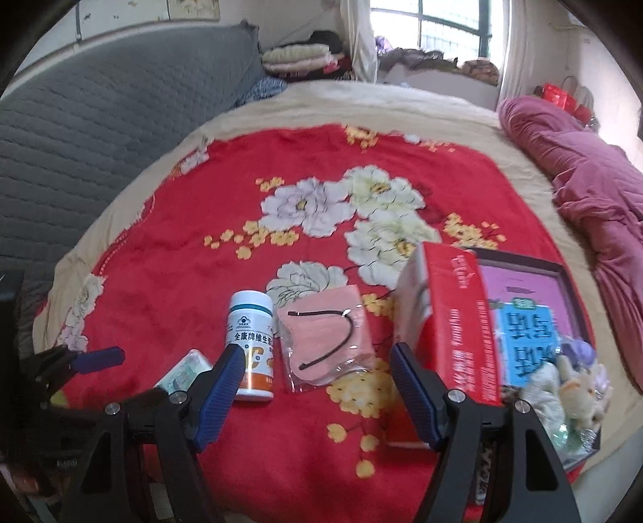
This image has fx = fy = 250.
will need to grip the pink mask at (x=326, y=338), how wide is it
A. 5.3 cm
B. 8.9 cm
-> B.
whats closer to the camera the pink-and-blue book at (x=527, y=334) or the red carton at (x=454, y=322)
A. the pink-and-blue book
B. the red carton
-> B.
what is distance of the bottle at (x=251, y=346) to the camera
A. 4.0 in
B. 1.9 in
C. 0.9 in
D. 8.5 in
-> D.
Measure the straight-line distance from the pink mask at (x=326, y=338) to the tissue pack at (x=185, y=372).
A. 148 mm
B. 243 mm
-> A.
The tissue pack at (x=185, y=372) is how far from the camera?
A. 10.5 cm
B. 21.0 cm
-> B.
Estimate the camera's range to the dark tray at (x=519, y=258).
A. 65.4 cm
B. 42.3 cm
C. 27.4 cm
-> C.
